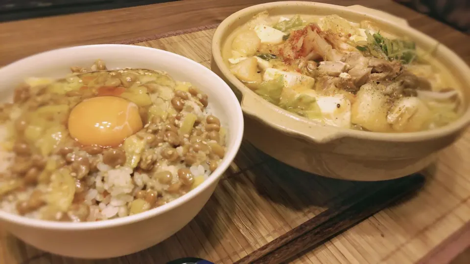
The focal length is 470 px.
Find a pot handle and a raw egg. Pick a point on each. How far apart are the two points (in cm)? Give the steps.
Pot handle: at (288, 121), depth ≈ 27.9 cm
Raw egg: at (104, 121), depth ≈ 26.9 cm
Offset across the image ≈ 10.6 cm
Depth offset = 27.9 - 26.9 = 1.0 cm
Distance = √(offset across the image² + depth offset²) = √(10.6² + 1.0²) = 10.6 cm
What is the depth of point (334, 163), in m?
0.294
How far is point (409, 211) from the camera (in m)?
0.328
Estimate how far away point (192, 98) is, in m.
0.299
